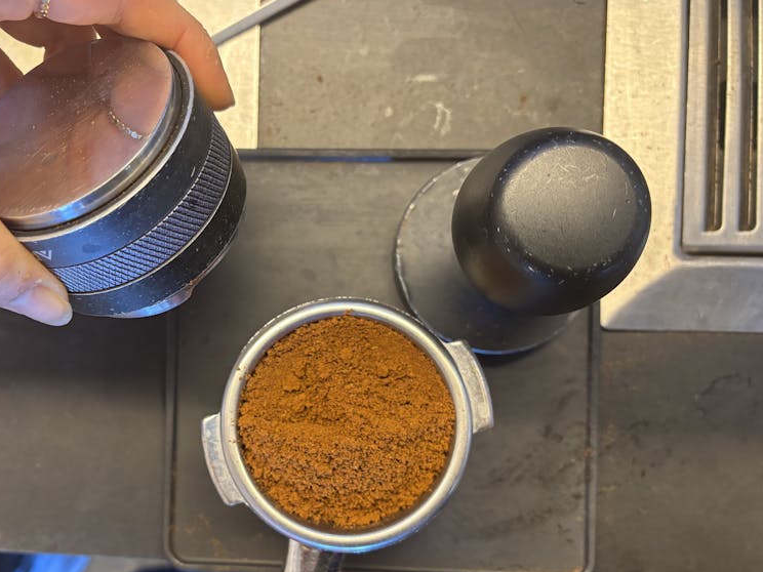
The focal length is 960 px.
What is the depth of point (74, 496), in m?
0.308
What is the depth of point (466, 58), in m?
0.304
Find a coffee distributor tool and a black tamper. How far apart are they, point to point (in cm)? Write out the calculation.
Coffee distributor tool: at (112, 175), depth ≈ 21.7 cm
Black tamper: at (521, 238), depth ≈ 22.8 cm
Gap across the image ≈ 9.6 cm
Depth gap = 22.8 - 21.7 = 1.1 cm
Straight-line distance = √(gap across the image² + depth gap²) = √(9.6² + 1.1²) = 9.7 cm
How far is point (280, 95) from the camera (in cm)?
30.9
